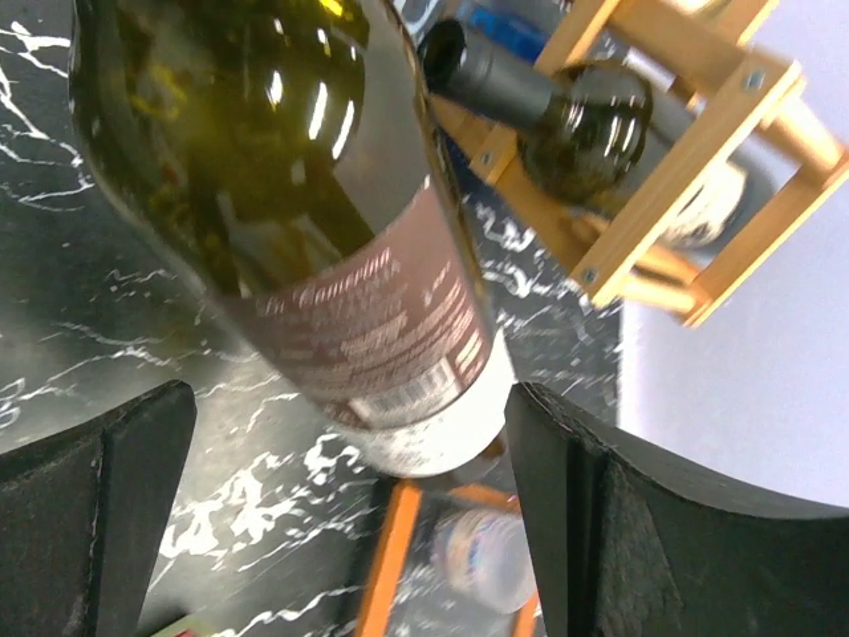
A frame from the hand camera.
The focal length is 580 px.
sideways offset of the orange-brown wooden lattice rack at (679, 186) from fingertips: 14.3 centimeters right.
camera-to-orange-brown wooden lattice rack at (679, 186) distance: 25.4 centimeters.
